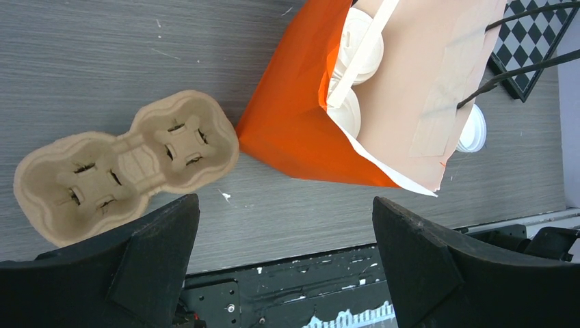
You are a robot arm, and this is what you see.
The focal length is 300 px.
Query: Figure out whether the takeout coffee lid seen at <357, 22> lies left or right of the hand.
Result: Right, I think.
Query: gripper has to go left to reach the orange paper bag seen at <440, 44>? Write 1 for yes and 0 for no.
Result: 0
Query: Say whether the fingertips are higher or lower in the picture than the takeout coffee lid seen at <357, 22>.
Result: In the picture, the fingertips appear lower than the takeout coffee lid seen at <357, 22>.
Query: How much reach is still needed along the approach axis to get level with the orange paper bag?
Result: 18.1 cm.
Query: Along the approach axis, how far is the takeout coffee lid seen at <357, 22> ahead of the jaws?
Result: Something like 26.4 cm.
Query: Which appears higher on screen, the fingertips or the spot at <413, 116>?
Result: The spot at <413, 116> is higher in the image.
